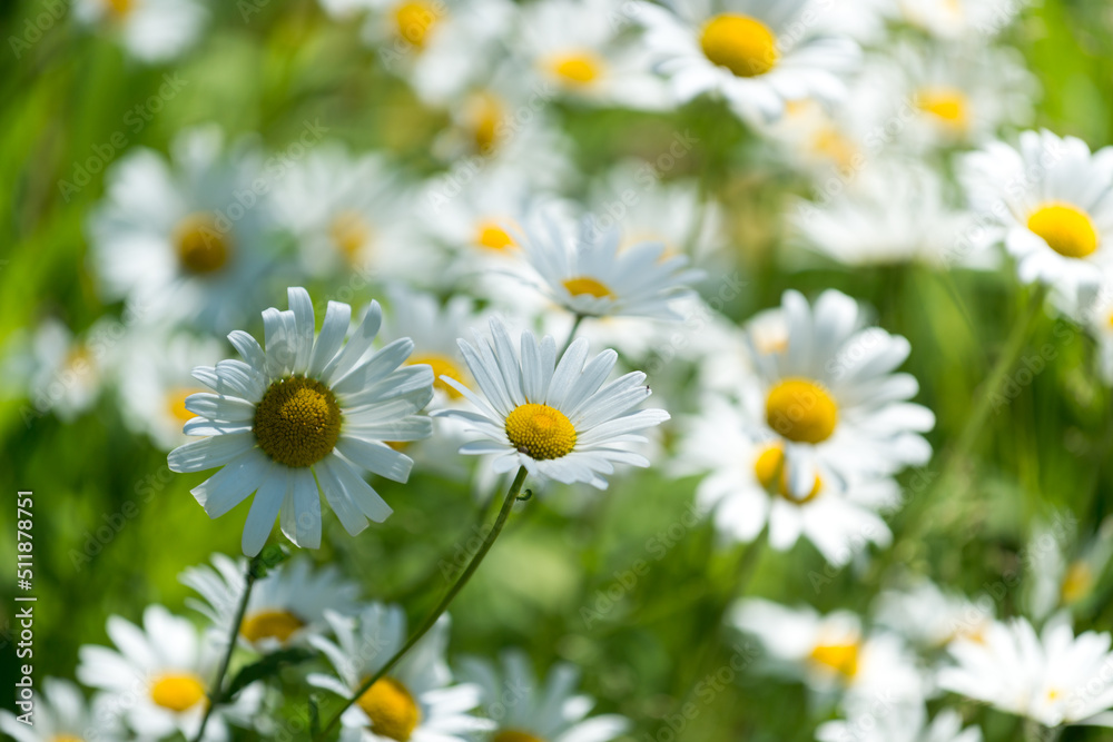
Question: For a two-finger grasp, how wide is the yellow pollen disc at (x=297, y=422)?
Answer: 1.6 centimetres or so.

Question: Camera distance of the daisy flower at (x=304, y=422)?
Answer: Roughly 26.6 centimetres from the viewpoint.

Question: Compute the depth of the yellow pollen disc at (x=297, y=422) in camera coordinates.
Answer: The camera is 26.6 centimetres from the yellow pollen disc at (x=297, y=422).

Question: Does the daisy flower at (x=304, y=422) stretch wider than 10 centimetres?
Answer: nope

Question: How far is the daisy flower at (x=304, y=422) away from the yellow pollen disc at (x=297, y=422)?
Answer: Close to 0.1 centimetres.

